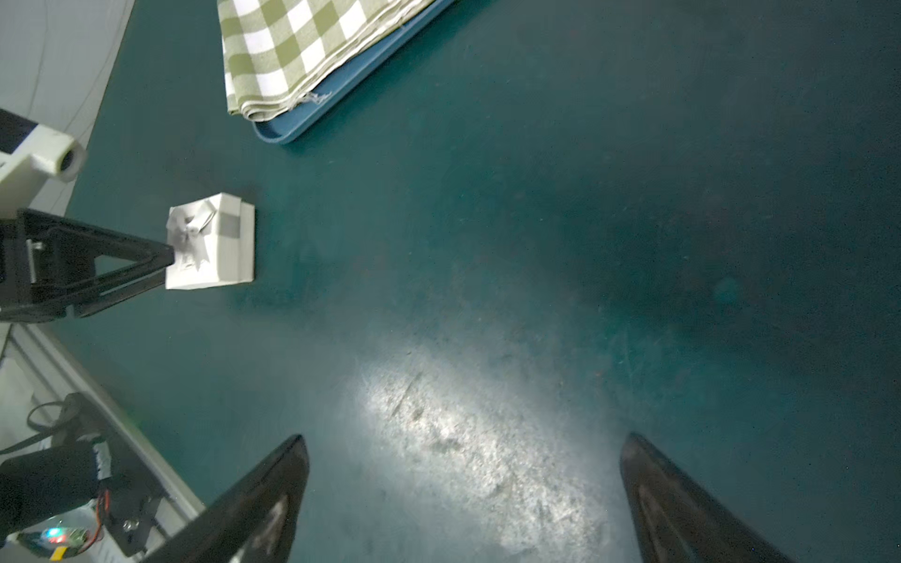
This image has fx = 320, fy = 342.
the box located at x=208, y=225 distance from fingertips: 11.8in
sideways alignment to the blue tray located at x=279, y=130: Left: 6.9in
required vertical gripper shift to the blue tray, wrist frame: Up: 2.7in
